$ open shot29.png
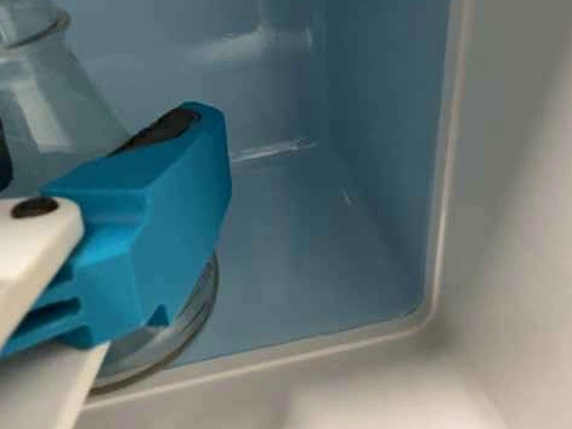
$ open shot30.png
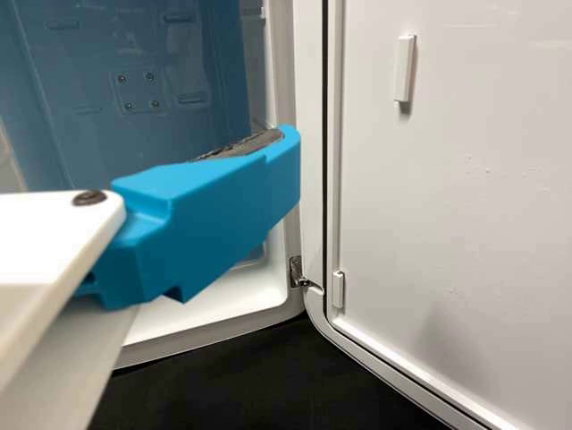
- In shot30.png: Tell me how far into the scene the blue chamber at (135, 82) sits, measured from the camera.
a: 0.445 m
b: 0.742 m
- a
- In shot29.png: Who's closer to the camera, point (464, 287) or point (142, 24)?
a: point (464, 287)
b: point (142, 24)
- a
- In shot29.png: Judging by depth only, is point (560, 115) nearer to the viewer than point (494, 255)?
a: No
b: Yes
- b
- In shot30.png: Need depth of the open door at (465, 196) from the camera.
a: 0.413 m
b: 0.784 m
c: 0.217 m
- c
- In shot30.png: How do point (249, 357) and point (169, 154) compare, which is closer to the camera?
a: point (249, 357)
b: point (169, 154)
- a
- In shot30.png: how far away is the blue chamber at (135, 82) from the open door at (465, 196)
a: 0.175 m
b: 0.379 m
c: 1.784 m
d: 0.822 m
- b
